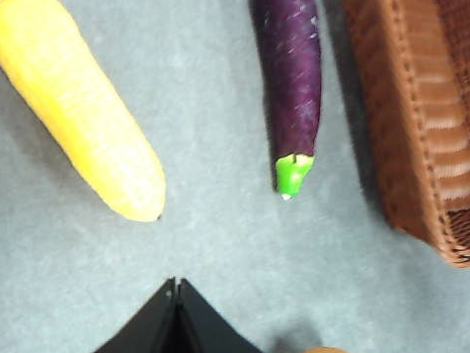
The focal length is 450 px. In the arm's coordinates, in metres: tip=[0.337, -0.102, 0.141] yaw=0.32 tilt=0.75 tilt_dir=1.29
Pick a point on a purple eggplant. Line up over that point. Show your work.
Purple eggplant: at (287, 64)
Spot straight below the gripper: (66, 304)
Error right in the picture ≈ 0.138 m
Error up in the picture ≈ 0.164 m
Picture right, in the arm's axes = (cos(yaw), sin(yaw)) = (cos(0.32), sin(0.32)) = (0.949, 0.315)
Picture up, in the arm's axes = (-sin(yaw), cos(yaw)) = (-0.315, 0.949)
Move = error right × picture right + error up × picture up = 0.138 × (0.949, 0.315) + 0.164 × (-0.315, 0.949) = (0.079, 0.199) m
New position = tip + move = (0.337, -0.102) + (0.079, 0.199) = (0.416, 0.097) m
Distance to move = √(0.079² + 0.199²) = 0.214 m
Lined up before the move (within 0.02 m)? 0.214 ≥ 0.02, so no
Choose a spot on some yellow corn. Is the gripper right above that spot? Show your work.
Yellow corn: at (75, 104)
Spot straight below the gripper: (66, 304)
Error right in the picture ≈ -0.011 m (as if seen from straight overhead; perspective puts the point's pixel right of the landing spot)
Error up in the picture ≈ 0.098 m
Picture right, in the arm's axes = (cos(yaw), sin(yaw)) = (cos(0.32), sin(0.32)) = (0.949, 0.315)
Picture up, in the arm's axes = (-sin(yaw), cos(yaw)) = (-0.315, 0.949)
Move = error right × picture right + error up × picture up = -0.011 × (0.949, 0.315) + 0.098 × (-0.315, 0.949) = (-0.041, 0.090) m
New position = tip + move = (0.337, -0.102) + (-0.041, 0.090) = (0.296, -0.012) m
Distance to move = √((-0.041)² + 0.090²) = 0.099 m
Lined up (within 0.02 m)? 0.099 ≥ 0.02, so no
